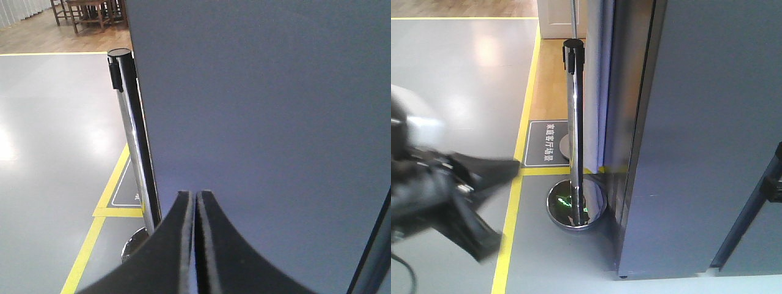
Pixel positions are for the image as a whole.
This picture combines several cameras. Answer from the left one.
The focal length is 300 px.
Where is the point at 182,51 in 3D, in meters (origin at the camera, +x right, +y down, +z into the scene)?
(-0.018, -0.102, 0.360)

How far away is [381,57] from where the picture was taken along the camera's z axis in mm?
347

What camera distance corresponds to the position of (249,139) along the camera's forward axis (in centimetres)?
42.7

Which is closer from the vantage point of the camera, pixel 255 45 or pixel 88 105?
pixel 255 45

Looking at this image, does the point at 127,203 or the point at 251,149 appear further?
the point at 127,203

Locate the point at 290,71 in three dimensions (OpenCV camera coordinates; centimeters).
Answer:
(11.0, -7.9, 36.5)

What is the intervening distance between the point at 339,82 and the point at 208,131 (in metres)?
0.173

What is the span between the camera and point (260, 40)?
1.140ft

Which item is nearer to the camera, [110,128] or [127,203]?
[127,203]

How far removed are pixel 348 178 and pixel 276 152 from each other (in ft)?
0.386

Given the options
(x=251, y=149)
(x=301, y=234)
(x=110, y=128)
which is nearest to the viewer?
(x=251, y=149)

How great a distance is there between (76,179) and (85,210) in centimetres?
24.5

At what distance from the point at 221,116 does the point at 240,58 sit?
3.27 inches

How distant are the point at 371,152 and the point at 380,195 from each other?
0.090 meters

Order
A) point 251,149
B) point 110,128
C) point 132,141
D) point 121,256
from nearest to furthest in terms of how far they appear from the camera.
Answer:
1. point 251,149
2. point 132,141
3. point 121,256
4. point 110,128

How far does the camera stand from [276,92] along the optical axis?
38.2 centimetres

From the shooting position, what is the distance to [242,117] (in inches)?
16.02

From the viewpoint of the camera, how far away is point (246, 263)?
0.071 m

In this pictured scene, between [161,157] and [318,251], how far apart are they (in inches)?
13.39

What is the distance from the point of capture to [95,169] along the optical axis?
5.990 ft

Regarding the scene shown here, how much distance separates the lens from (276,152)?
43.8 centimetres

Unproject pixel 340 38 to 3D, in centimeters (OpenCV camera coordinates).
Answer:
(15.7, -10.9, 33.9)

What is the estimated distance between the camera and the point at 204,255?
81 mm
